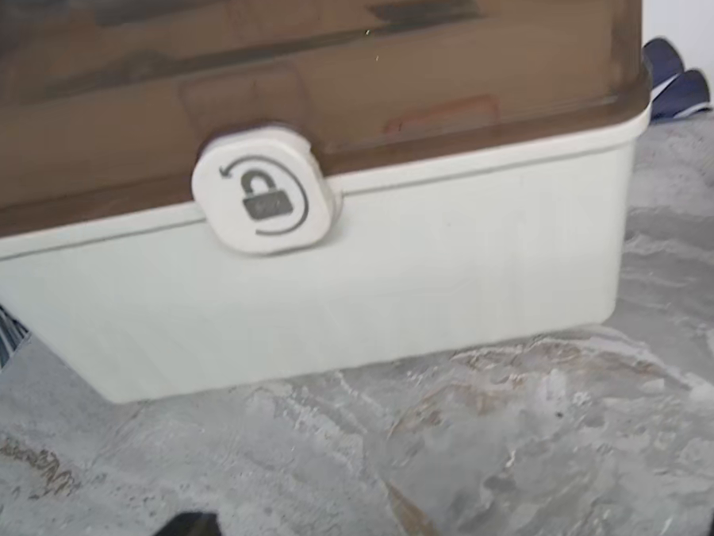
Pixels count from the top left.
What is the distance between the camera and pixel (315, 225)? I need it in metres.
Roughly 0.225 m.

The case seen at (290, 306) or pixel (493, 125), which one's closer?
The nearer one is pixel (493, 125).

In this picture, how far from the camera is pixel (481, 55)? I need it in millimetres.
Estimated at 196 mm.

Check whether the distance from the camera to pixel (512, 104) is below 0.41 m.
Yes.

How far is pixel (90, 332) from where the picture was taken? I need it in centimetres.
30.3 cm.

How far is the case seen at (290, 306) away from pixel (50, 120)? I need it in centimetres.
I get 12.1 cm.

